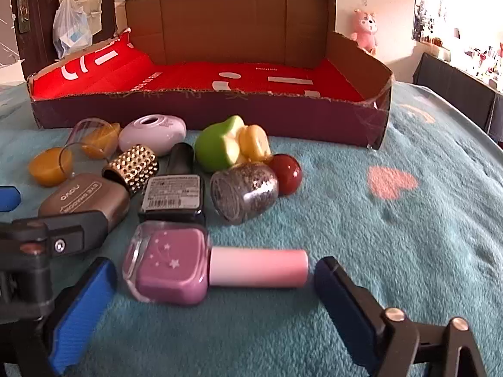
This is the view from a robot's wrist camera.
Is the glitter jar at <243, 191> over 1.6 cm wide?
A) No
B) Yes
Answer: B) Yes
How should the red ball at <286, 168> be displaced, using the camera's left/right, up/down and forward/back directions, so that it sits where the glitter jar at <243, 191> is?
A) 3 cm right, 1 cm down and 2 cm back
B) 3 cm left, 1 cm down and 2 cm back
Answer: B) 3 cm left, 1 cm down and 2 cm back
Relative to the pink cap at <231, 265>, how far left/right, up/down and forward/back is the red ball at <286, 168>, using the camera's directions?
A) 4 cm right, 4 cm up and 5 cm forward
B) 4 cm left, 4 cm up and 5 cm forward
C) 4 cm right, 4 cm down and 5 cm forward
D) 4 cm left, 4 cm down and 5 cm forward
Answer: A) 4 cm right, 4 cm up and 5 cm forward
